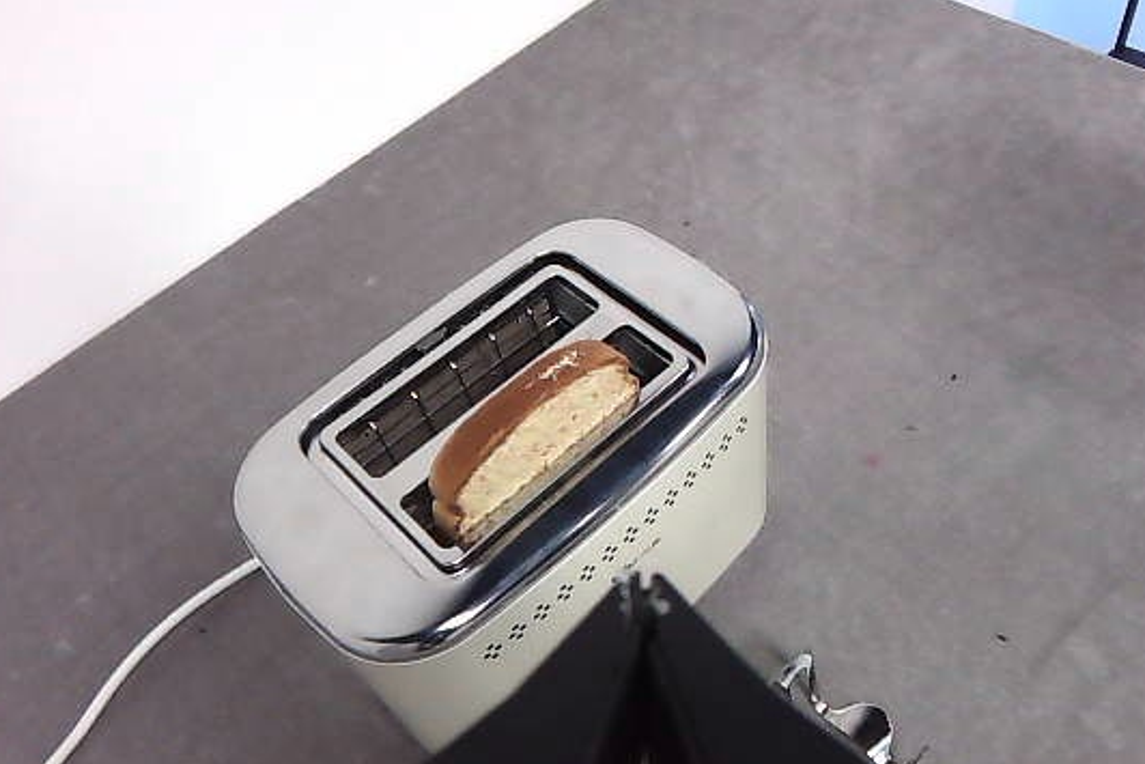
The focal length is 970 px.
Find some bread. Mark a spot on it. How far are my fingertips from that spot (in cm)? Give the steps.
Where the fingertips would meet: pixel (642, 607), depth ≈ 13.3 cm
Bread: pixel (580, 388), depth ≈ 40.7 cm
Forward = object depth - fingertip depth = 40.7 - 13.3 = 27.4 cm
Right of the fingertips ≈ -2.6 cm
Down from the fingertips ≈ -3.6 cm
Distance = √(forward² + right² + down²) = √(27.4² + (-2.6)² + (-3.6)²) = 27.8 cm
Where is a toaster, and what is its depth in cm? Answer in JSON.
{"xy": [442, 623], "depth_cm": 39.8}
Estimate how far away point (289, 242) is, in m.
0.810
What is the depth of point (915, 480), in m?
0.618
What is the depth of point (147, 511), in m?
0.670
